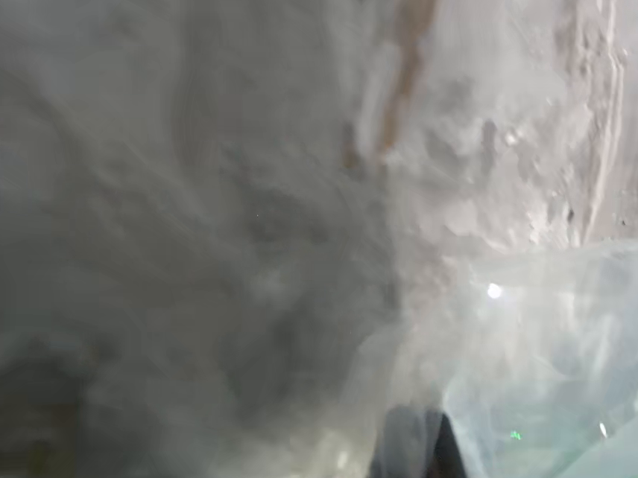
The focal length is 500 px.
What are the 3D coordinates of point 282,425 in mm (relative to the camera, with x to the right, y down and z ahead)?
(-5, 31, 99)

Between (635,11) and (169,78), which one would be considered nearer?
(169,78)

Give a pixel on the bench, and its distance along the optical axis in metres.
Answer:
[28,124], 0.056 metres

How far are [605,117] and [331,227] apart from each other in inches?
5.20

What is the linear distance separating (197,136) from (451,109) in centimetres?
5.5

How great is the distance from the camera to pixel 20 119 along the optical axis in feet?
0.180

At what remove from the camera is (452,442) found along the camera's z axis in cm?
8.6

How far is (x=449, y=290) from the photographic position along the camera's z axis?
0.413 ft

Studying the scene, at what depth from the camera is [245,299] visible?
82 mm

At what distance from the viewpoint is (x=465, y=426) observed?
14.3 centimetres

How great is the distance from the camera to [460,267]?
126 mm

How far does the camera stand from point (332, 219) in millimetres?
88

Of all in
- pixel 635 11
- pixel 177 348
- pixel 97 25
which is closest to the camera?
pixel 97 25

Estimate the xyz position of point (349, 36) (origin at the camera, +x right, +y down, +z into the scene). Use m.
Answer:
(0.005, -0.030, 0.076)

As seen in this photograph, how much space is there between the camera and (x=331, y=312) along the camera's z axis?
0.319 ft

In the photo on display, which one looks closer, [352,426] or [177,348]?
[177,348]

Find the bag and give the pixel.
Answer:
(607, 357)

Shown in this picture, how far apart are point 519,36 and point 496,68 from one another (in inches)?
0.41

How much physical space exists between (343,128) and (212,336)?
0.035 metres
